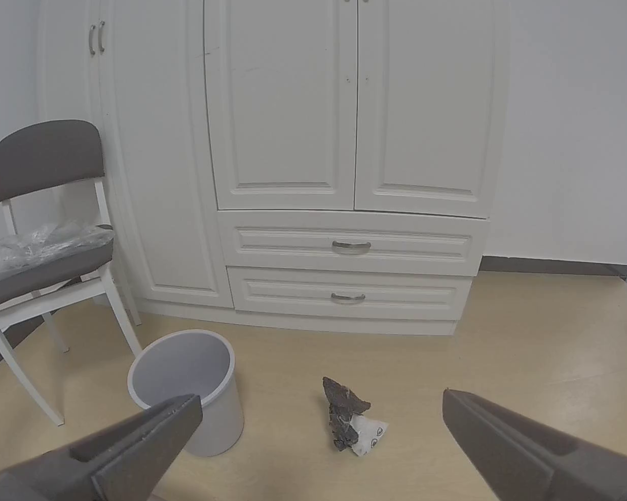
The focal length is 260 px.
How far away from the viewer does pixel 357,374 sit? (in inches) Roughly is fine.
29in

Depth to pixel 471,374, please. (in inches) Roughly is fine.
28in

Can you tell how far pixel 233,155 is from the camera? (in inches) Roughly is fine.
27in

From this vantage point, how far off is pixel 350,385? (in inches) Roughly is fine.
28in

Farther one, pixel 144,350 or pixel 259,109?
pixel 259,109

